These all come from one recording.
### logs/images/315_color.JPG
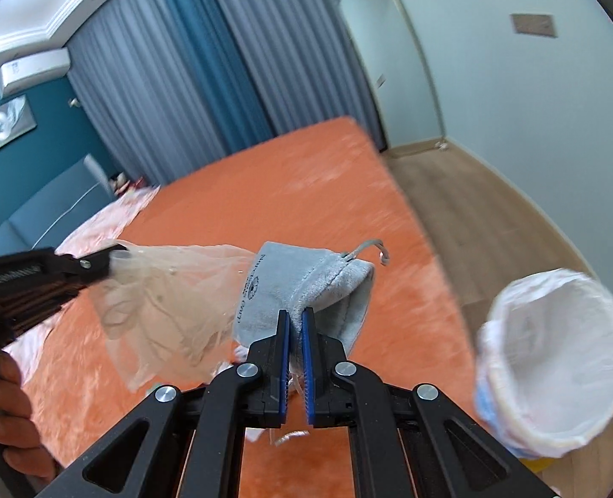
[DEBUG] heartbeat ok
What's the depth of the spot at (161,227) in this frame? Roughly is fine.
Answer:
About 106 centimetres.
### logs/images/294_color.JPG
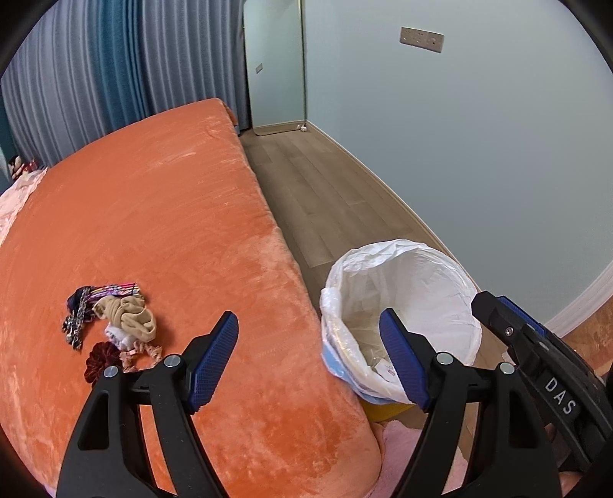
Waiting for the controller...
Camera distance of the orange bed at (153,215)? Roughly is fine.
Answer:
About 46 centimetres.
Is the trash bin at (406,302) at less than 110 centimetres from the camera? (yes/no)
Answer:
Yes.
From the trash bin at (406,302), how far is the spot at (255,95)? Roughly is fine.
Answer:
About 198 centimetres.
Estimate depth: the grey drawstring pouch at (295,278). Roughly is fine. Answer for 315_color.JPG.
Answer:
About 15 centimetres.
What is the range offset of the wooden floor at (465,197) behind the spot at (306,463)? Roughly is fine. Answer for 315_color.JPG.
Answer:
About 103 centimetres.
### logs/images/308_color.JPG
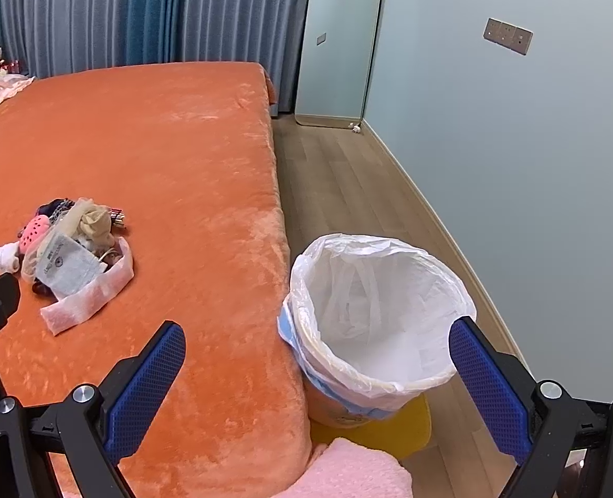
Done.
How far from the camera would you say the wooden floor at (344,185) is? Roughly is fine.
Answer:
About 163 centimetres.
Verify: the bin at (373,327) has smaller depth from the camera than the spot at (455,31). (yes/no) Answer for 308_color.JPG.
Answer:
Yes.
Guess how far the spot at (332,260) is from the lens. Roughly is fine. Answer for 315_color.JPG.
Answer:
About 15 centimetres.
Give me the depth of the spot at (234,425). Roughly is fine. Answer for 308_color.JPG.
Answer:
About 30 centimetres.
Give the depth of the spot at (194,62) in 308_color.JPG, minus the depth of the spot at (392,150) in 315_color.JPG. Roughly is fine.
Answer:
-55 centimetres.
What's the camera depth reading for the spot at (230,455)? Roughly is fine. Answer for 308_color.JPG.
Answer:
About 28 centimetres.
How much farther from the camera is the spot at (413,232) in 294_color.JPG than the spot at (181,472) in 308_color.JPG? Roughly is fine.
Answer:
90 centimetres.
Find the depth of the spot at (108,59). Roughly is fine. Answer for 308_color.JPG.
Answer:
About 164 centimetres.
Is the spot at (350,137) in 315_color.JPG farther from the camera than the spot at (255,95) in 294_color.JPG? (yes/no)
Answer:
No.
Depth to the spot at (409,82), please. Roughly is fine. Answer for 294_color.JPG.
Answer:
About 83 centimetres.
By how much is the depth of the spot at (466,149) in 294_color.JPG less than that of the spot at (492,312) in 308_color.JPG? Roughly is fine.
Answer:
31 centimetres.
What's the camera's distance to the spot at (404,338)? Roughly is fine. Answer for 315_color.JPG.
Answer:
About 33 centimetres.
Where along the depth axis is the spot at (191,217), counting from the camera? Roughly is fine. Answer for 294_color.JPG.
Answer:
About 45 centimetres.
